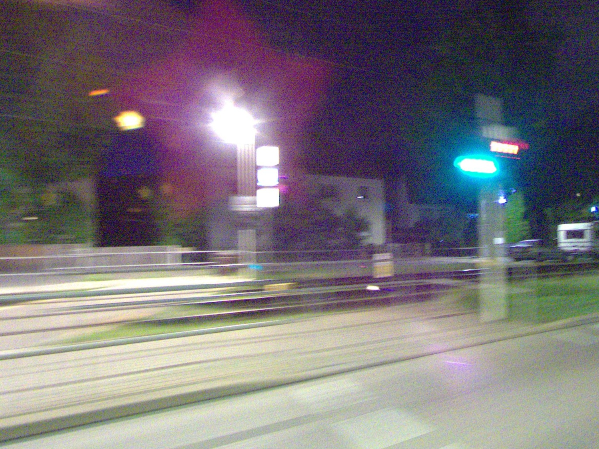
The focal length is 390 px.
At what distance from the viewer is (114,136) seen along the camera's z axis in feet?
62.1

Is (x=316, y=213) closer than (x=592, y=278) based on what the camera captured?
No

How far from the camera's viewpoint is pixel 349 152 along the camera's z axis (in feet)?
120

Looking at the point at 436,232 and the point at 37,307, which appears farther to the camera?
the point at 436,232

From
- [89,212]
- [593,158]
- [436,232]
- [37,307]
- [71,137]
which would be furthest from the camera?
[593,158]

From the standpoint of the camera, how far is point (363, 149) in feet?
207

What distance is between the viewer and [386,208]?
44.2m

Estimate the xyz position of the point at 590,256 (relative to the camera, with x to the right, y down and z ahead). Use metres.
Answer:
(17.63, 1.88, 22.43)

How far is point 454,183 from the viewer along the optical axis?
69.7ft

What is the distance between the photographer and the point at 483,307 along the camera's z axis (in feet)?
22.9

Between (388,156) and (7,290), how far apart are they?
60154mm

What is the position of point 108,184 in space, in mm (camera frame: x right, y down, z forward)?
(-29596, -6013, 64414)

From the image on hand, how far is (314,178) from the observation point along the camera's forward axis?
105 ft

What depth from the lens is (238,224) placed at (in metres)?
29.4

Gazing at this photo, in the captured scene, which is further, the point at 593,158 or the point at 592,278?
the point at 593,158

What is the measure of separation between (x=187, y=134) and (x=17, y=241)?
11.0 m

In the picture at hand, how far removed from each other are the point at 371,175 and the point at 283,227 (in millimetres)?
12899

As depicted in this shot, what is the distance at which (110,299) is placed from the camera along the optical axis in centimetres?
894

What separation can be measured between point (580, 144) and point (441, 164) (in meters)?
29.9

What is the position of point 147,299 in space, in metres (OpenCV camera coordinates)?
(-3.28, 1.56, 8.86)

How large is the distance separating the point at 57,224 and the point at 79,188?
6.24 m

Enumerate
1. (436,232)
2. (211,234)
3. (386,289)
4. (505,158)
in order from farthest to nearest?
(436,232), (211,234), (386,289), (505,158)

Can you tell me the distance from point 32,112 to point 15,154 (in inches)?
114
